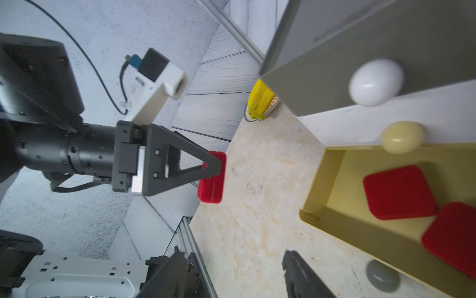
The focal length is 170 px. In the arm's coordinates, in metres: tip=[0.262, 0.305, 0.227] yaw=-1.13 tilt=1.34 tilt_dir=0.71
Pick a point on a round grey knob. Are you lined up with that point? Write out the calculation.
Round grey knob: at (384, 277)
Going straight down, the gripper lands at: (374, 293)
Offset right in the image ≈ 0.024 m
Offset up in the image ≈ 0.007 m
Image right, in the arm's axes = (cos(yaw), sin(yaw)) = (cos(-1.13), sin(-1.13)) = (0.427, -0.904)
Image up, in the arm's axes = (-sin(yaw), cos(yaw)) = (0.904, 0.427)
Move = offset right · image right + offset up · image up = 0.024 · (0.427, -0.904) + 0.007 · (0.904, 0.427) = (0.017, -0.019) m
Target = tip + move = (0.262, 0.305) + (0.017, -0.019) = (0.279, 0.286) m
Distance to move = √(0.017² + (-0.019)²) = 0.025 m
Lined up (within 0.02 m)? 0.025 ≥ 0.02, so no
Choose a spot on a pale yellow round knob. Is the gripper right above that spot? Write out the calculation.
Pale yellow round knob: at (402, 138)
Going straight down, the gripper lands at: (374, 293)
Offset right in the image ≈ 0.101 m
Offset up in the image ≈ 0.081 m
Image right, in the arm's axes = (cos(yaw), sin(yaw)) = (cos(-1.13), sin(-1.13)) = (0.427, -0.904)
Image up, in the arm's axes = (-sin(yaw), cos(yaw)) = (0.904, 0.427)
Move = offset right · image right + offset up · image up = 0.101 · (0.427, -0.904) + 0.081 · (0.904, 0.427) = (0.116, -0.057) m
Target = tip + move = (0.262, 0.305) + (0.116, -0.057) = (0.378, 0.248) m
Distance to move = √(0.116² + (-0.057)²) = 0.129 m
Lined up (within 0.02 m)? 0.129 ≥ 0.02, so no
